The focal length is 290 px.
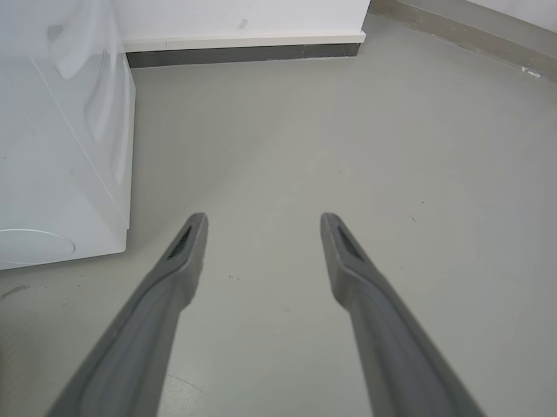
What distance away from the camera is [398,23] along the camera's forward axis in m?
1.103

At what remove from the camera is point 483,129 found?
0.779 meters

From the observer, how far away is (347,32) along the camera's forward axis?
2.817ft

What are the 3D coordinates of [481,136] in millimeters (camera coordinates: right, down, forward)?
(522, -187, 761)

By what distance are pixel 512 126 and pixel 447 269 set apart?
1.770 feet

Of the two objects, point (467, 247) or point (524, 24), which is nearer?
point (467, 247)

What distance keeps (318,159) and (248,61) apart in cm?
42.6

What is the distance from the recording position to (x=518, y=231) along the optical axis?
60.1cm

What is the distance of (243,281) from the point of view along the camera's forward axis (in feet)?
1.573

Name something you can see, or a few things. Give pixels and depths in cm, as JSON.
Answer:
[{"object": "wall skirting", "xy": [242, 51], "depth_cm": 82.4}]

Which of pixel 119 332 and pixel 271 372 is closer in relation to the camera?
pixel 119 332

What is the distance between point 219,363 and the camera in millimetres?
409

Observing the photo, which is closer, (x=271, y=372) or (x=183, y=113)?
(x=271, y=372)

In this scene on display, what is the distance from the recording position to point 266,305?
0.462 metres

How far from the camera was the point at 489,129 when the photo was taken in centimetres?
78.2

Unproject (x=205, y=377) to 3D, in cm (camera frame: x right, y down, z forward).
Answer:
(-10.3, 23.9, 39.7)

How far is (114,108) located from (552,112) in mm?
1172

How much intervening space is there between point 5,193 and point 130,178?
26.4cm
